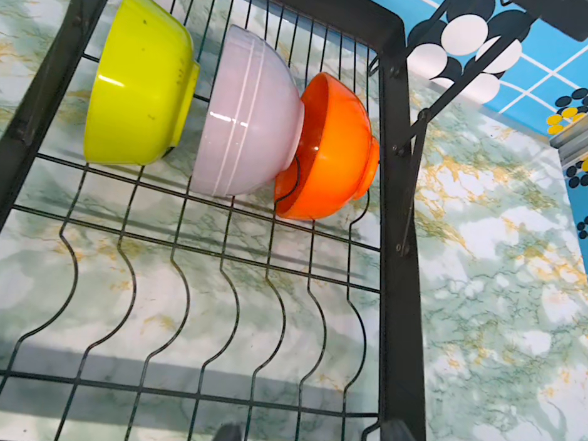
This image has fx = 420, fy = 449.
larger camera distance point (86, 336) or point (535, 394) = point (535, 394)
estimated depth of point (350, 272) (centimetres) = 38.5
point (376, 181) camera range (centimetres) = 41.9
depth excess of point (578, 377) over point (201, 202) (centimetres) = 10.4
